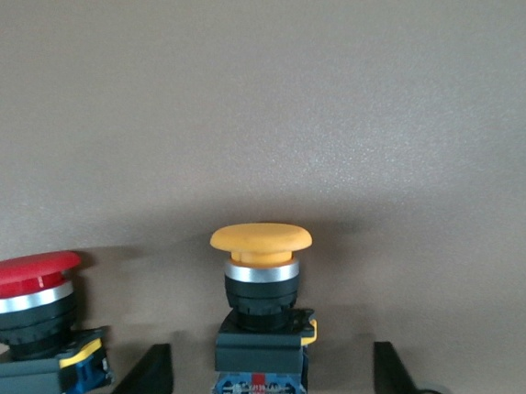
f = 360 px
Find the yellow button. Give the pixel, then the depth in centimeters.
<262, 316>, 14 cm
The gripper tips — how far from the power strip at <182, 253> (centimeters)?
I can't find the power strip in this picture.
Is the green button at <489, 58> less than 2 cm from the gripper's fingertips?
I can't tell, because I don't see any green button.
